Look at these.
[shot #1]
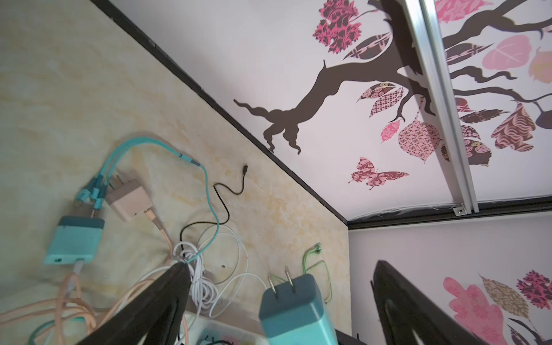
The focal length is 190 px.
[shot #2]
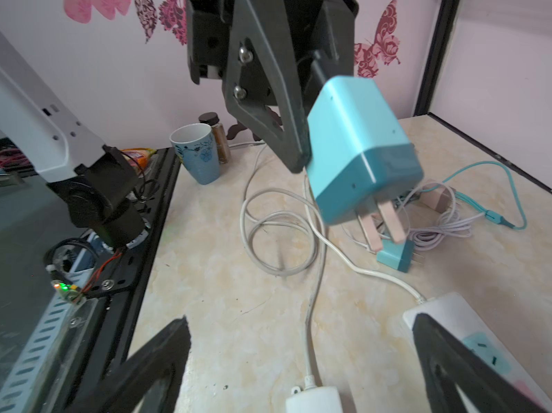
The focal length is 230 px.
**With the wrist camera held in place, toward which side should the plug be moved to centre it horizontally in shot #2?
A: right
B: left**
B: left

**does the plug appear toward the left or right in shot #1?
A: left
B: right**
A: left

